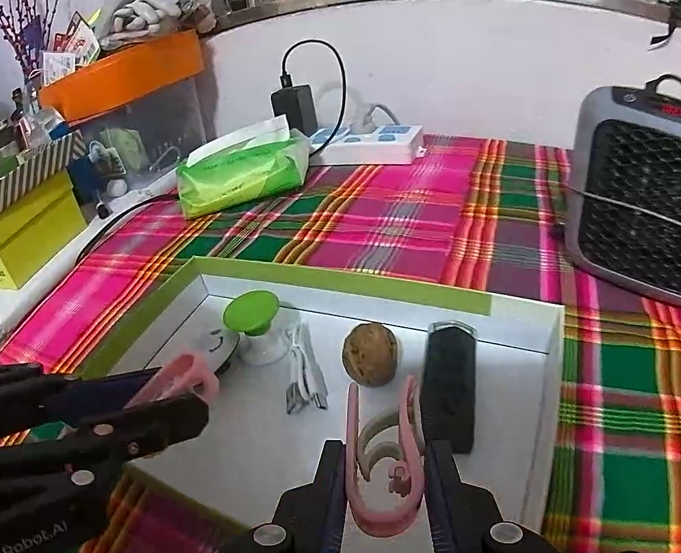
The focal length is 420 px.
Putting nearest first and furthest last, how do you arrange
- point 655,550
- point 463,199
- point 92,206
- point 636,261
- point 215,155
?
1. point 655,550
2. point 636,261
3. point 463,199
4. point 215,155
5. point 92,206

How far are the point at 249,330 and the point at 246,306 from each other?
2.0 centimetres

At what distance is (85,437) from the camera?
111 mm

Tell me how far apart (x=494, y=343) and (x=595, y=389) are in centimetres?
6.2

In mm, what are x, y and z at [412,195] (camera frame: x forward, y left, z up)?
(387, -66, 77)

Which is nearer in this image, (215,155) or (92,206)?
(215,155)

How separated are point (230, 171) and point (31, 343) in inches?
10.25

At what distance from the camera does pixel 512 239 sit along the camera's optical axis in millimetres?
306

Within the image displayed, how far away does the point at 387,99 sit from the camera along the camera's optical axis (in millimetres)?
552

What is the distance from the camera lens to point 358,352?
0.201 metres

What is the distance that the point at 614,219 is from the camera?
8.57 inches

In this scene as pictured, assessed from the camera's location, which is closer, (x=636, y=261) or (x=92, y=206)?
(x=636, y=261)

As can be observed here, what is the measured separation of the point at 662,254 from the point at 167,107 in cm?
64.9

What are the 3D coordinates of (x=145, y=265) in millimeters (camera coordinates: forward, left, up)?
(369, 184, 16)

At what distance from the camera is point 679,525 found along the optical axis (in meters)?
0.113

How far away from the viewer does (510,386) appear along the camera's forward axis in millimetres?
194

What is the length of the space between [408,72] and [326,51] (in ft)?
0.403

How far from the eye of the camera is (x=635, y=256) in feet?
0.710

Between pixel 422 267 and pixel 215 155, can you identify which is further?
pixel 215 155

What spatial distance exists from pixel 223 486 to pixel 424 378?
0.110 m

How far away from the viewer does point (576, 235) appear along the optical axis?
244 mm

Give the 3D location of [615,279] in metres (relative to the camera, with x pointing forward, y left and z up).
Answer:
(0.238, -0.181, 0.005)

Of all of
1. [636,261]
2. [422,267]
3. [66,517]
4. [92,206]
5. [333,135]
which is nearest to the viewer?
[66,517]
